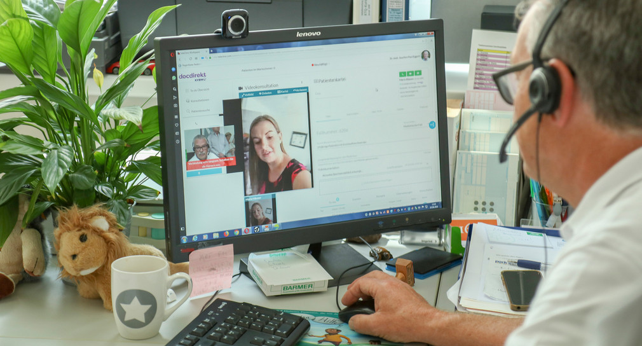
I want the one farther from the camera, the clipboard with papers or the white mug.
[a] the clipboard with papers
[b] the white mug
[a]
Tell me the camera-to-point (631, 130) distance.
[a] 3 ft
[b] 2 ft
[a]
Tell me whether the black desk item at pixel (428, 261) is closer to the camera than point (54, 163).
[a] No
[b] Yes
[a]
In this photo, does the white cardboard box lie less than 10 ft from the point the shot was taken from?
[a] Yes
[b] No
[a]
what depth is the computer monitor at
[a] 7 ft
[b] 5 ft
[b]
